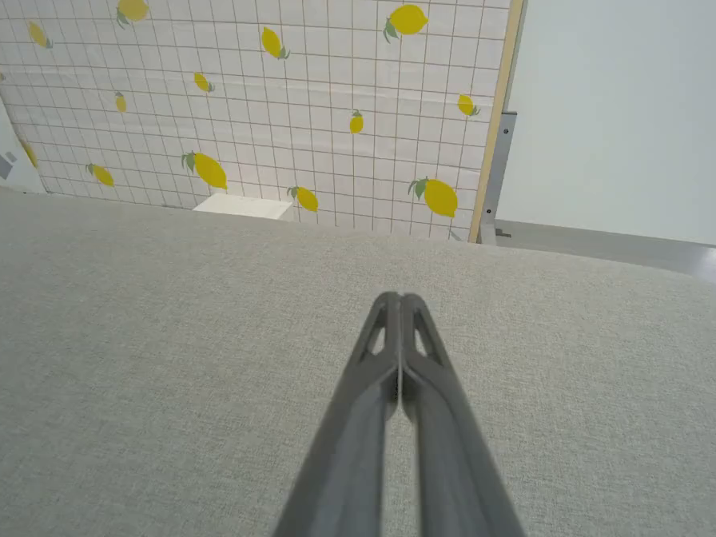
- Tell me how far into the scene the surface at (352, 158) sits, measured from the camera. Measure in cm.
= 91.8
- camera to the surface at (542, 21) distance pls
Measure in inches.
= 32.6
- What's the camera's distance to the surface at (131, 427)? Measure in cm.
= 24.8
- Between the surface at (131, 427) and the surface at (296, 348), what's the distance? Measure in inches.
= 4.4
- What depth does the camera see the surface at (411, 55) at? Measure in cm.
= 76.9
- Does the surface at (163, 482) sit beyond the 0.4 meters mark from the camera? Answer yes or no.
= no
